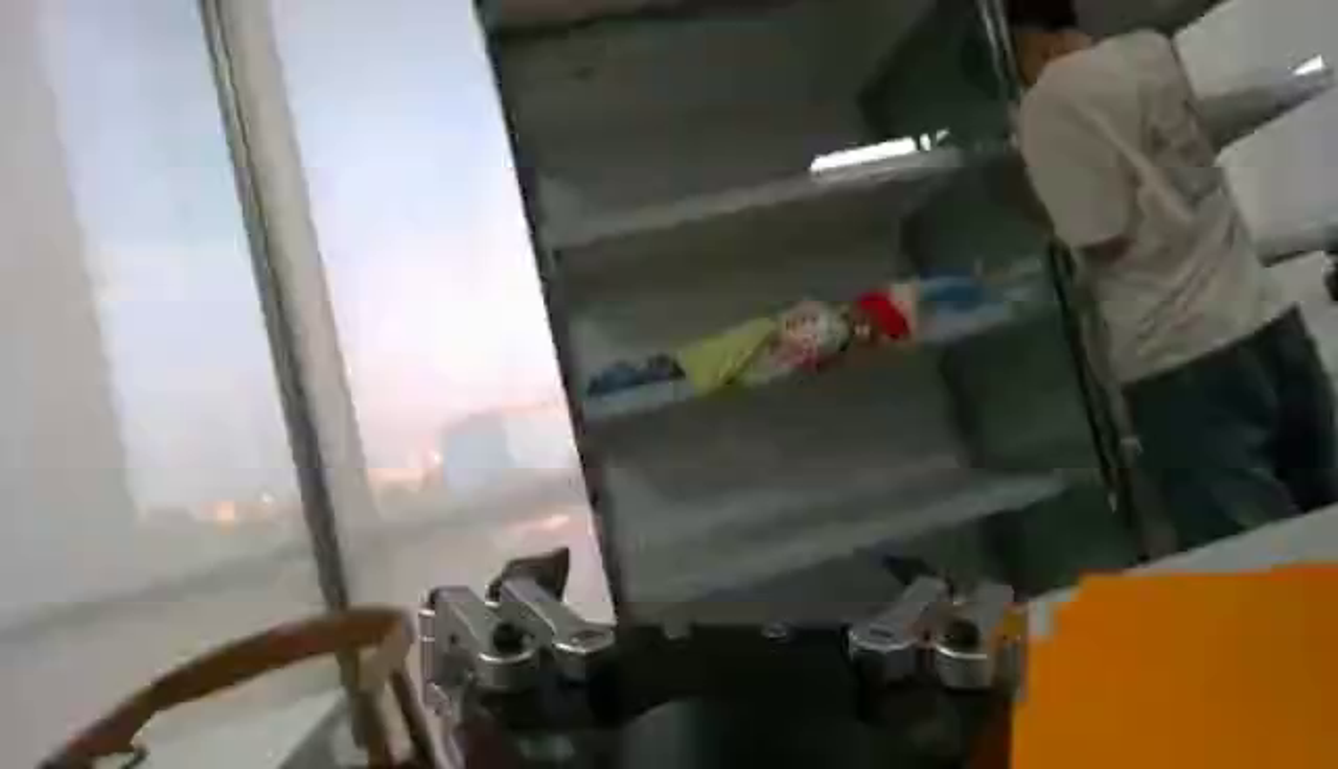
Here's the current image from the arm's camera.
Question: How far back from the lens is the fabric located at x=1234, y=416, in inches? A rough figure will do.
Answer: Roughly 47 in from the viewpoint.

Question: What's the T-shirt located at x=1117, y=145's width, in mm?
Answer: Probably around 298 mm.

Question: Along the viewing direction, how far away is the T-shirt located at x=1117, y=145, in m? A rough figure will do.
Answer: About 1.19 m.

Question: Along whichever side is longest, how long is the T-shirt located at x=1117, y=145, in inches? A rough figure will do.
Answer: I'd guess 23 in.

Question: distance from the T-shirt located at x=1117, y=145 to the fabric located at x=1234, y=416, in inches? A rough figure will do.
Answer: The distance is about 20 in.

